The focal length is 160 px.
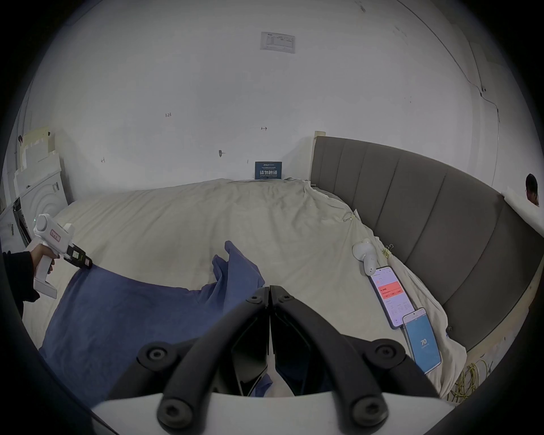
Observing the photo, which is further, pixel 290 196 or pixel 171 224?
pixel 290 196

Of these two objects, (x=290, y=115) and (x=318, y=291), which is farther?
(x=290, y=115)

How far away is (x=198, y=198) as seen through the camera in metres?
0.690

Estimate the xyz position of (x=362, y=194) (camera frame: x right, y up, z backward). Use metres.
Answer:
(0.319, 0.085, -0.512)

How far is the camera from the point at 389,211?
38.9 centimetres

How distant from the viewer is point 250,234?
0.464 m

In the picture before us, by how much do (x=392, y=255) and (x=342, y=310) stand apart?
0.710 feet

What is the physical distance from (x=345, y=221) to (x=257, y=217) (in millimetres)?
306

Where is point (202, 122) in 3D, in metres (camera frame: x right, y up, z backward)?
(-0.418, 0.573, -0.796)

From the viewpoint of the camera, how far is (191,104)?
72.4cm

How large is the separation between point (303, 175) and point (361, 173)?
0.597m

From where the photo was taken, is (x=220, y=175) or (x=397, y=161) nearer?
(x=397, y=161)

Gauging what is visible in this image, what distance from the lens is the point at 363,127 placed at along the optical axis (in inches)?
38.21

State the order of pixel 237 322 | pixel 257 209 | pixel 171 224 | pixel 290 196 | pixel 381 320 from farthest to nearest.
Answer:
pixel 290 196, pixel 257 209, pixel 171 224, pixel 381 320, pixel 237 322

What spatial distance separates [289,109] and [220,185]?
0.632m

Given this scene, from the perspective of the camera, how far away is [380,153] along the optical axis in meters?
0.410

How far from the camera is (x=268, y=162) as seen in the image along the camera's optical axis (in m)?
0.999

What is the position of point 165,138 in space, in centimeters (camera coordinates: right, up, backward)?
(-67.0, 49.9, -78.1)

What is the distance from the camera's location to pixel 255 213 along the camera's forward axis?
1.907 feet

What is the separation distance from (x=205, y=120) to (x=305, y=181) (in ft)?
2.334

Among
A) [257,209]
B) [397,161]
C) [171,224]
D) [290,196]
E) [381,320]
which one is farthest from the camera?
[290,196]

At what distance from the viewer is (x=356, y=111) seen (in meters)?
0.901

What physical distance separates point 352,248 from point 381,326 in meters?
0.229
